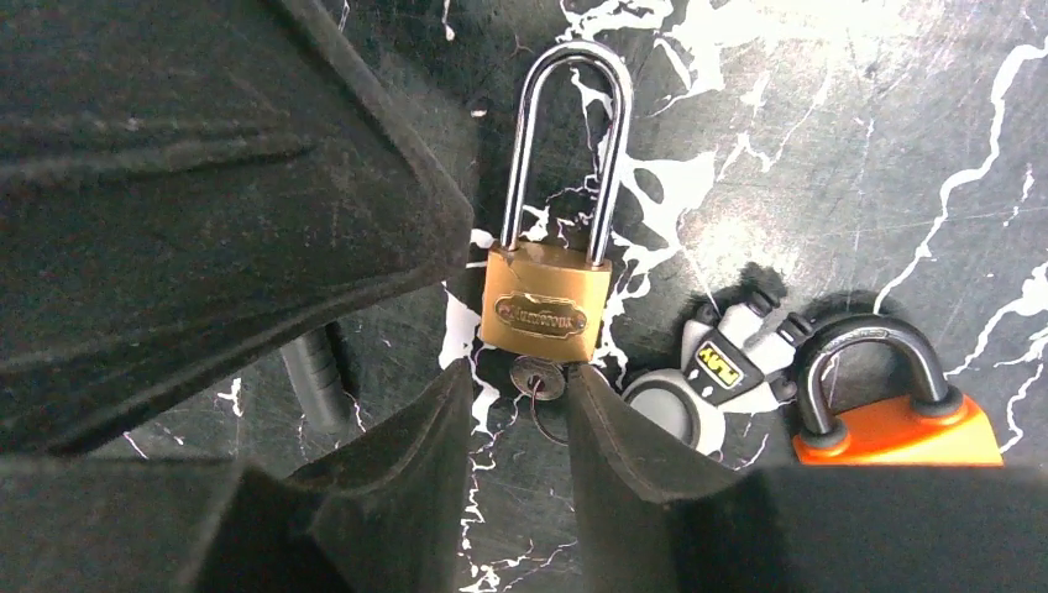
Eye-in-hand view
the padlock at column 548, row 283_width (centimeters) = 2.6
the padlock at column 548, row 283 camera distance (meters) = 0.128
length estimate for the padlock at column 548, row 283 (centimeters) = 7.3
